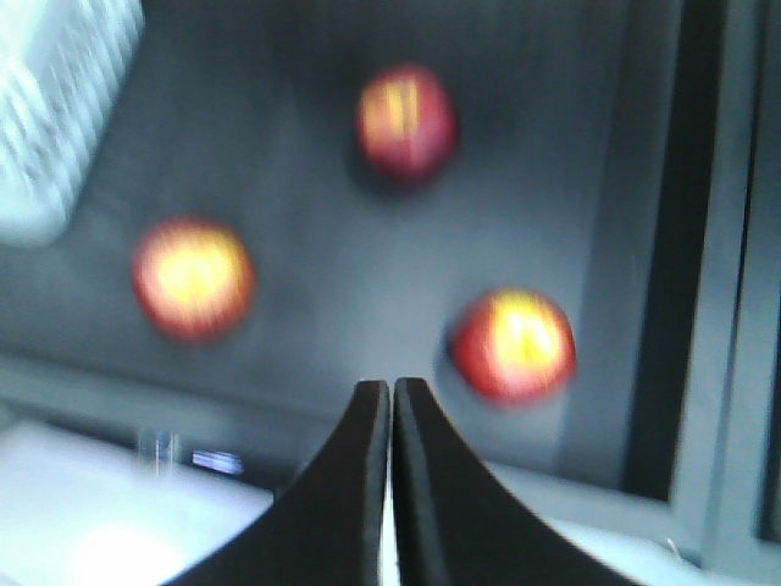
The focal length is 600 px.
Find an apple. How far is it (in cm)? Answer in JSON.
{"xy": [514, 342], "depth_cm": 36.6}
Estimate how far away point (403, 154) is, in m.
0.393
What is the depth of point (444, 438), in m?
0.093
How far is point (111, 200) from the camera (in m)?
0.453
